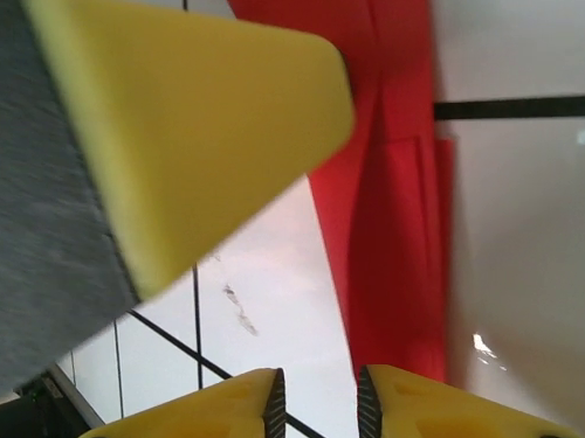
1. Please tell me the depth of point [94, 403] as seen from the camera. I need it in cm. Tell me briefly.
34 centimetres, roughly.
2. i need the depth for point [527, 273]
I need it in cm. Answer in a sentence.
Point [527, 273] sits about 9 centimetres away.
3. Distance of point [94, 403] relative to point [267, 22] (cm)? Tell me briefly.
approx 31 centimetres
